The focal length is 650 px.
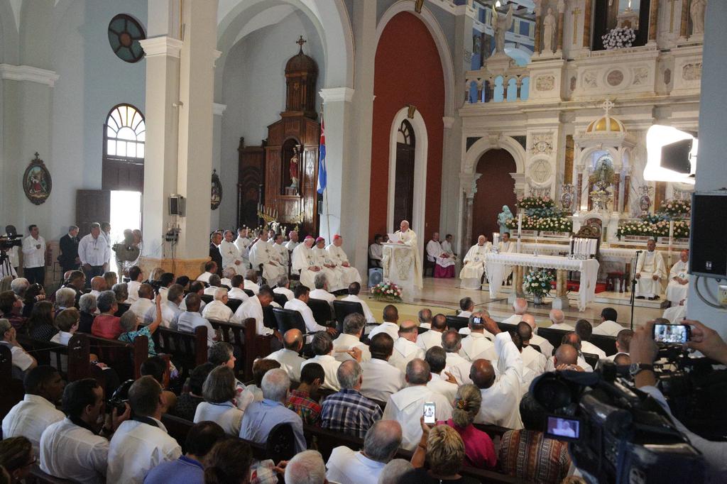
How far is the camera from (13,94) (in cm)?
1292

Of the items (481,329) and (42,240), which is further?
(42,240)

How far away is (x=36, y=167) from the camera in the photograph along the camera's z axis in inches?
517

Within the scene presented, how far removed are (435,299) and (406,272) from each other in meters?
0.83

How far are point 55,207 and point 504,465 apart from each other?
13.8 meters

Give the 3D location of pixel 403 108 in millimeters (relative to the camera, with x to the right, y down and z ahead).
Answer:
(1087, -3627, 17625)

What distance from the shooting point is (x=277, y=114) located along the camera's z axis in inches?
734

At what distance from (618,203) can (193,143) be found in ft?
35.0

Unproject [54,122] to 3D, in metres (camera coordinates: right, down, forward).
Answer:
(-7.10, -2.75, 14.94)

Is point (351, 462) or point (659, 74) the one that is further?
point (659, 74)

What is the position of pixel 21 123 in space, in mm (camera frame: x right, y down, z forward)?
(-6825, -2374, 12984)

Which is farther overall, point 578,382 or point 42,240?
point 42,240

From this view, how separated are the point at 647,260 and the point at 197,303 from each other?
34.9 ft

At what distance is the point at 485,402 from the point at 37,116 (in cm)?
1197

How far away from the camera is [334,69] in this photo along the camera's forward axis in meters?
15.3

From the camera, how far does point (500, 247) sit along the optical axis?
15062mm

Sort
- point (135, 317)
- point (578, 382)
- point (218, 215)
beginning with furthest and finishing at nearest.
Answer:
point (218, 215), point (135, 317), point (578, 382)

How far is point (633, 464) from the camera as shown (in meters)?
1.66

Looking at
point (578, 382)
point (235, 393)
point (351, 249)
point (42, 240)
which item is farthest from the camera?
point (351, 249)

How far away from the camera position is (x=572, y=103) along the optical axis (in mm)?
17141

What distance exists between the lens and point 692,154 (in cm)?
444

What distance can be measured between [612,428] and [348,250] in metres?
13.8

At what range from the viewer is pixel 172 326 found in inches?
285
